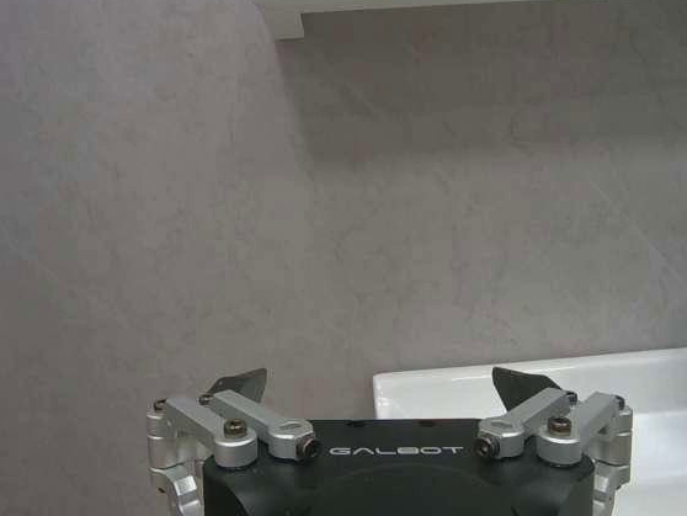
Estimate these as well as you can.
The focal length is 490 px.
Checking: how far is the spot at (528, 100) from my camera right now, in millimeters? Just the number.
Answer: 497
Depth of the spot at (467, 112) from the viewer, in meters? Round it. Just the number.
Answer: 0.50
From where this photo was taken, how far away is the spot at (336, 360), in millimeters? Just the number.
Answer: 561
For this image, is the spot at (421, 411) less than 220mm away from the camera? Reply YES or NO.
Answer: NO.
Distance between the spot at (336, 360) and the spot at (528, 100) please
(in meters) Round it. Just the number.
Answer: 0.35
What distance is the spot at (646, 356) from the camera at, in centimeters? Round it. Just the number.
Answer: 55
